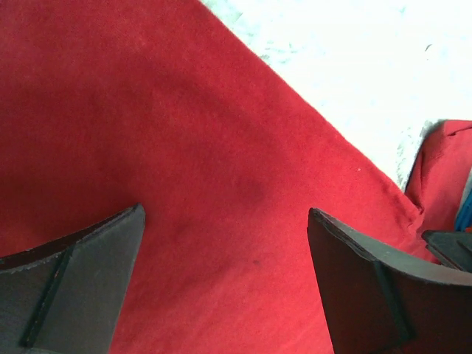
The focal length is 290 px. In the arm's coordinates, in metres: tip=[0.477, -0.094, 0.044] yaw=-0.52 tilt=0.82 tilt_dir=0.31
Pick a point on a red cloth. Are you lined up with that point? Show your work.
Red cloth: at (135, 101)
Going straight down, the gripper lands at: (200, 198)
Error right in the image ≈ -0.033 m
Error up in the image ≈ 0.055 m
Image right, in the arm's axes = (cos(yaw), sin(yaw)) = (cos(-0.52), sin(-0.52)) = (0.868, -0.497)
Image up, in the arm's axes = (-sin(yaw), cos(yaw)) = (0.497, 0.868)
Move = error right × image right + error up × image up = -0.033 × (0.868, -0.497) + 0.055 × (0.497, 0.868) = (-0.001, 0.064) m
Target = tip + move = (0.477, -0.094) + (-0.001, 0.064) = (0.476, -0.030) m
Length of the move = √((-0.001)² + 0.064²) = 0.064 m
Lined up (within 0.02 m)? 0.064 ≥ 0.02, so no
